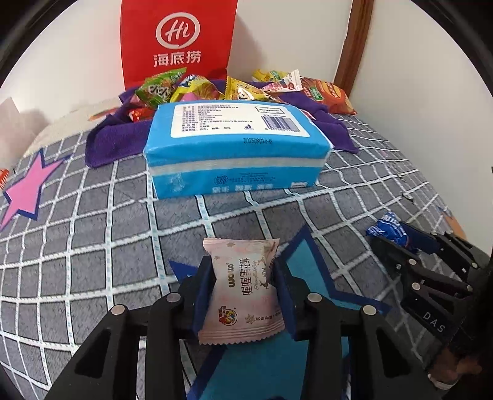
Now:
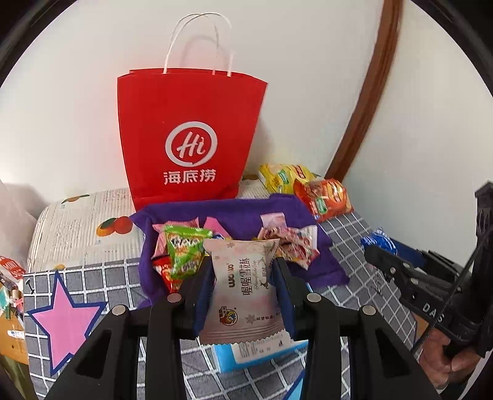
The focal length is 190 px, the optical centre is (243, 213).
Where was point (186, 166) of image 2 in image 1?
[173, 48]
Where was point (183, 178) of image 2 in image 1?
[171, 59]
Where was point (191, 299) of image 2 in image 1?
on the gripper
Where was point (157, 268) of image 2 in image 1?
[130, 113]
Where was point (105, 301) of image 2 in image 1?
[70, 154]
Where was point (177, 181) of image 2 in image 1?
[166, 63]
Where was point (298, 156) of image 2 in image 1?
hidden
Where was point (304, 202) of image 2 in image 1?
hidden
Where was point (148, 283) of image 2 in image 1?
[115, 115]
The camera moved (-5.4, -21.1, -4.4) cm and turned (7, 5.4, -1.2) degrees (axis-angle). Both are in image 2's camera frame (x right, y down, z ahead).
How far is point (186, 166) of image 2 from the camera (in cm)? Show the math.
Match in image 1: (173, 48)
Lens distortion: too large to triangulate
Depth by eye ≈ 31.2 cm
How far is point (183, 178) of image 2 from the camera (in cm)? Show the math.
Match in image 1: (171, 59)
Lens distortion: too large to triangulate
Depth by eye ≈ 32.8 cm
